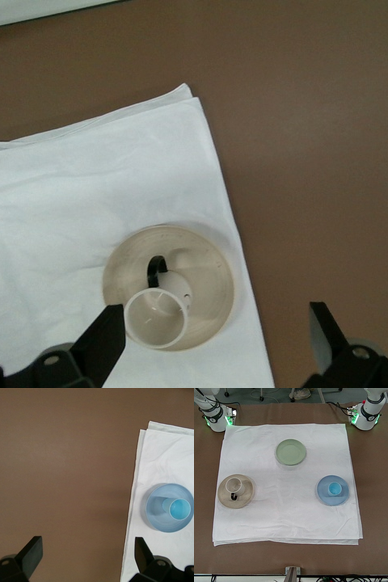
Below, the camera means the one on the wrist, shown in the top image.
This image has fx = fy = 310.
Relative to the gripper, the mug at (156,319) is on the left.
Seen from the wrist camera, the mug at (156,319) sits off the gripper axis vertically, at 20.7 centimetres down.
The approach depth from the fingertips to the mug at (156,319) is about 37.3 centimetres.
